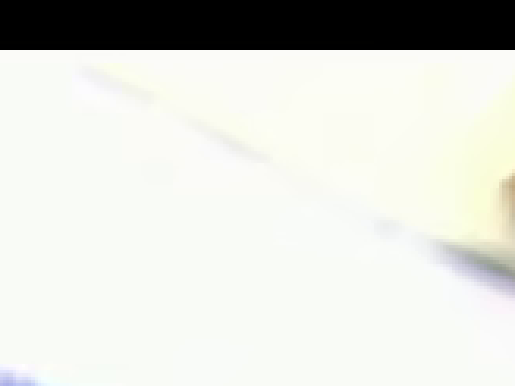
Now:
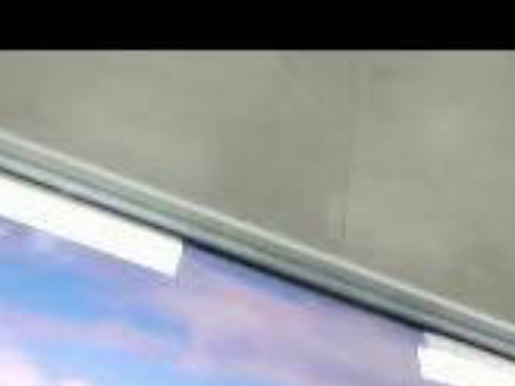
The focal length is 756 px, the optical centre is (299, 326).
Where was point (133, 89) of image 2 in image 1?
out of view
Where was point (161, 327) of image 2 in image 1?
out of view
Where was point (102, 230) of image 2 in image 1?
out of view
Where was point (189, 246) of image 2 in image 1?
out of view
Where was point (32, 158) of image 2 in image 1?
out of view
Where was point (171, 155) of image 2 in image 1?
out of view
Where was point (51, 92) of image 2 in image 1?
out of view
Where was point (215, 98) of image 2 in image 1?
out of view
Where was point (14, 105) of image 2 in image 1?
out of view
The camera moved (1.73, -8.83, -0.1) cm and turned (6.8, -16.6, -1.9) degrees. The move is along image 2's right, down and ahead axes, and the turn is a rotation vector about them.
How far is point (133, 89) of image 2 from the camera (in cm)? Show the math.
Same point in image 1: out of view, so can't triangulate
Depth by eye: about 100.7 cm
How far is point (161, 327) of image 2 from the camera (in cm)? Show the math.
Same point in image 1: out of view, so can't triangulate
Depth by eye: about 75.9 cm
